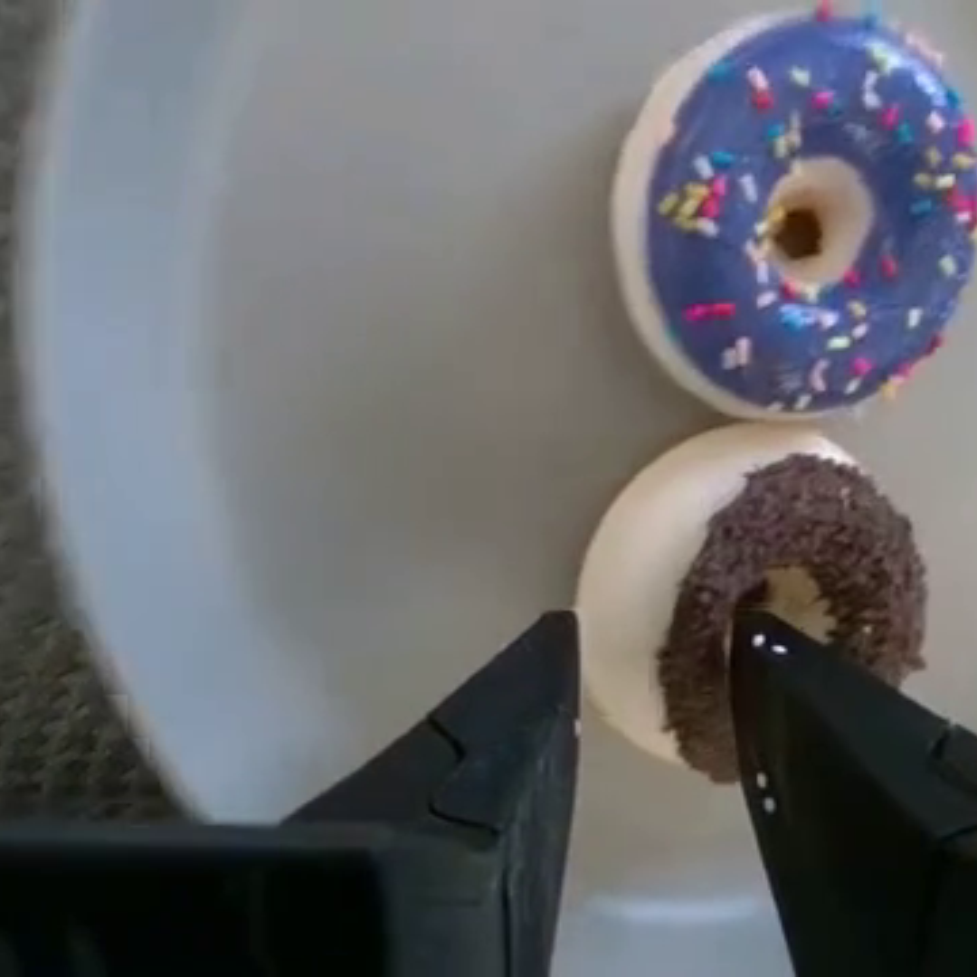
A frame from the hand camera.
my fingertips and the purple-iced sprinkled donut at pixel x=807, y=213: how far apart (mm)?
~61mm
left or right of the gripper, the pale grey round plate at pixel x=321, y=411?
left
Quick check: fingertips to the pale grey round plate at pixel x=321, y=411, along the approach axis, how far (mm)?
~15mm
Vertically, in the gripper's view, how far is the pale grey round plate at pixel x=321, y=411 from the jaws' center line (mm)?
up by 27mm
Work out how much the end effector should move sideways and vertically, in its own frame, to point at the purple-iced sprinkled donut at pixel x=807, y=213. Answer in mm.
right by 23mm, up by 51mm
